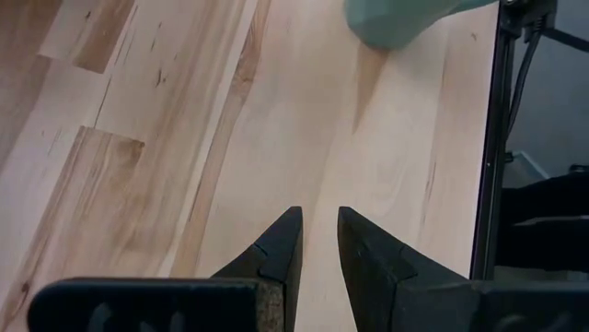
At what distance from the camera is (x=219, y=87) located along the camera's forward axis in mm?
230

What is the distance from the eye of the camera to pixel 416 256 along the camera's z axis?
68 mm

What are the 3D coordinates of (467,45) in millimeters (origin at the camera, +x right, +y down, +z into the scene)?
(165, -119, 285)

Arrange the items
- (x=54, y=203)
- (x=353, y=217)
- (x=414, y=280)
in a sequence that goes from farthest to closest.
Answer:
(x=54, y=203) → (x=353, y=217) → (x=414, y=280)

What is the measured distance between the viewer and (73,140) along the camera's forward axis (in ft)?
0.667

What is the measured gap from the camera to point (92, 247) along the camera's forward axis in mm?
195

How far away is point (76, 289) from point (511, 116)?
0.341 m

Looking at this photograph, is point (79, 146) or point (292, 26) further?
point (292, 26)

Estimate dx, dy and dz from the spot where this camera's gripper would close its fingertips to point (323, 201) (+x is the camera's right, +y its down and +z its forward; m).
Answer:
(0.011, 0.006, 0.122)

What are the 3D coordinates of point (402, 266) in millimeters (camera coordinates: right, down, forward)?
(23, 21, 64)

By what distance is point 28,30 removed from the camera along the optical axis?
209 mm

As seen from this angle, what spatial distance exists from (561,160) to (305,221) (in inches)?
67.46

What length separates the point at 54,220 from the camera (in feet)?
0.634

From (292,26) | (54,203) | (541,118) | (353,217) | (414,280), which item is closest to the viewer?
(414,280)

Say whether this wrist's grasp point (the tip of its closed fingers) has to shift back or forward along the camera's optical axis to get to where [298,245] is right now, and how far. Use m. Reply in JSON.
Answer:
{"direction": "back", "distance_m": 0.031}

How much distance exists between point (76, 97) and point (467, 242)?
324 millimetres

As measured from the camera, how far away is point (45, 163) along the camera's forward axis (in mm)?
198

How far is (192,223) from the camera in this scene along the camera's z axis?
0.690ft

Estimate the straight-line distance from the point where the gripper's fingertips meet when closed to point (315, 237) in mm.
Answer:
121

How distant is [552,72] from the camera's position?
4.890 feet

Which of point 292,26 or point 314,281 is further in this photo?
point 292,26

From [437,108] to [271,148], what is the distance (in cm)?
15.5

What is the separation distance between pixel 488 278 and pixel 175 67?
1.008ft

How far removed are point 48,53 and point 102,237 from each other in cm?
13.6

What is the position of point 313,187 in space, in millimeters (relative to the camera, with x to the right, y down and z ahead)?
(13, 15, 232)

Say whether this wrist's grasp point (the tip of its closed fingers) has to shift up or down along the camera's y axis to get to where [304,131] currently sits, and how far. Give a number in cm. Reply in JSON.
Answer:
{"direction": "up", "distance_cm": 4.9}

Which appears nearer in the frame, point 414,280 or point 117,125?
point 414,280
